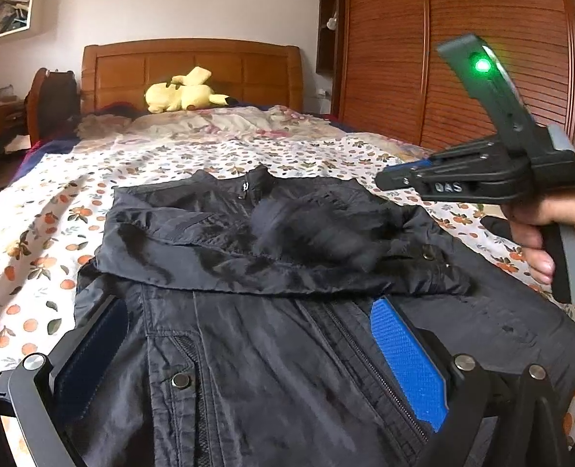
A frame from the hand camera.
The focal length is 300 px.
Is the spot at pixel 73,33 nearer the camera than the spot at pixel 482,293, or is it the reverse?

spot at pixel 482,293

closest to cam between the wooden headboard seen at 166,56 and the spot at pixel 437,311?

spot at pixel 437,311

Need the closer of the spot at pixel 479,309 and the spot at pixel 168,50 to the camera.

spot at pixel 479,309

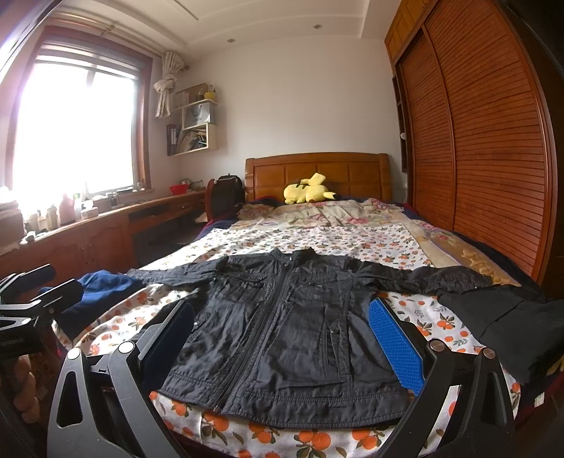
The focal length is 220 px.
Is the spot at pixel 112,138 nearer the camera than the spot at pixel 360,99, or is it the reverse?

spot at pixel 112,138

closest to cam between the spot at pixel 169,350 and the spot at pixel 310,189?

spot at pixel 169,350

Need the closer of the spot at pixel 311,237 and the spot at pixel 120,100 to the camera.

spot at pixel 311,237

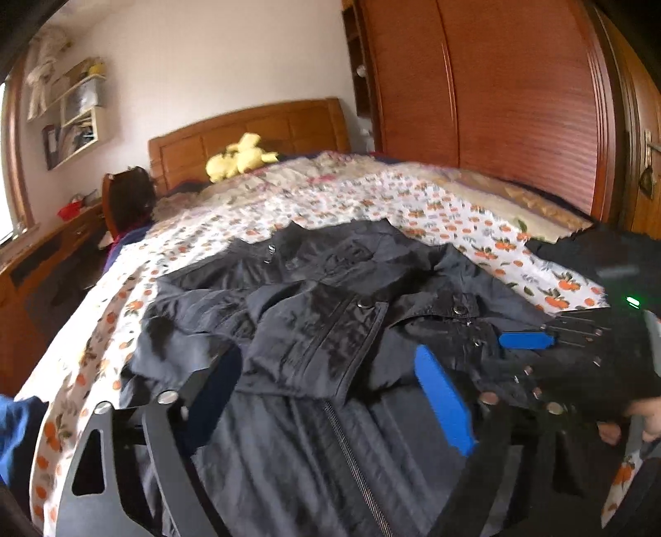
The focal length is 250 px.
Is the wooden wardrobe seen at 496,103 nearer the camera than the black jacket seen at 310,322, or is it the reverse?

black jacket

closest to cam between the spot at pixel 334,234 and the spot at pixel 136,338?

spot at pixel 136,338

Need the closer of the spot at pixel 439,81 and the spot at pixel 213,126 to the camera.

spot at pixel 439,81

